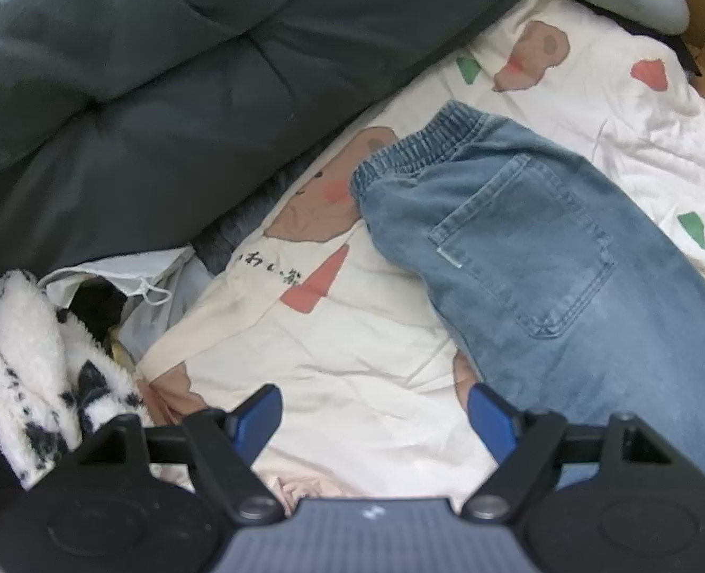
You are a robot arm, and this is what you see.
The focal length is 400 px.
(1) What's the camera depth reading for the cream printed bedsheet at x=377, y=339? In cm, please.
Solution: 37.1
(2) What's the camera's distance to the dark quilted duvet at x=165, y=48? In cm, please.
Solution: 30.6
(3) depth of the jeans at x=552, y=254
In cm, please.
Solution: 34.5
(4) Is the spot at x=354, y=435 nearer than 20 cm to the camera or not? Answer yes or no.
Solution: No
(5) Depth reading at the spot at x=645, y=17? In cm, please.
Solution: 37.1
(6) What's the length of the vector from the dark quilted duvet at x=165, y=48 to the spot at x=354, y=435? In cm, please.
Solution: 41.0
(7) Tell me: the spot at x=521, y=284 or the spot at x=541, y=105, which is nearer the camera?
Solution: spot at x=521, y=284
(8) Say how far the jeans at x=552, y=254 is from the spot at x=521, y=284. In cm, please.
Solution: 4.6
